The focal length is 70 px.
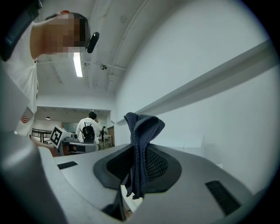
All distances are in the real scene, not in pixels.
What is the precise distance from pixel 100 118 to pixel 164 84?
6721 millimetres

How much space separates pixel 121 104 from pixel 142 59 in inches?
60.30

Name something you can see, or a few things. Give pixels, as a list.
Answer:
- dark blue cloth [141,131]

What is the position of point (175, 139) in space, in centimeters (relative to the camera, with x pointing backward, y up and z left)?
(-74.2, -36.4, -45.4)

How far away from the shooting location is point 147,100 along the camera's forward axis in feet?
3.36

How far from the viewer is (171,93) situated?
702 millimetres

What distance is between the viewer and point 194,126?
570 millimetres

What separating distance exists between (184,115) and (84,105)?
348.5 cm

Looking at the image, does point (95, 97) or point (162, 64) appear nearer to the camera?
point (162, 64)

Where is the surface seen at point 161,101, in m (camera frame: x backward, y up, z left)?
(-0.927, 0.124, -0.316)

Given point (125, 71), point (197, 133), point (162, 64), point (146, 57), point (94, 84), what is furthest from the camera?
point (94, 84)

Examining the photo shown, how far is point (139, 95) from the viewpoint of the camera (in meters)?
1.23

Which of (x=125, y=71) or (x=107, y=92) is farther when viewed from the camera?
(x=107, y=92)

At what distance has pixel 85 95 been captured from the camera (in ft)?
8.44

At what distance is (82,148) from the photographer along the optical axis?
6.01 inches

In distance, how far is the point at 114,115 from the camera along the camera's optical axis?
10.119 ft

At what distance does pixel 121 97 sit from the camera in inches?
87.35

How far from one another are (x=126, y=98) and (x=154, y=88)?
1059 millimetres
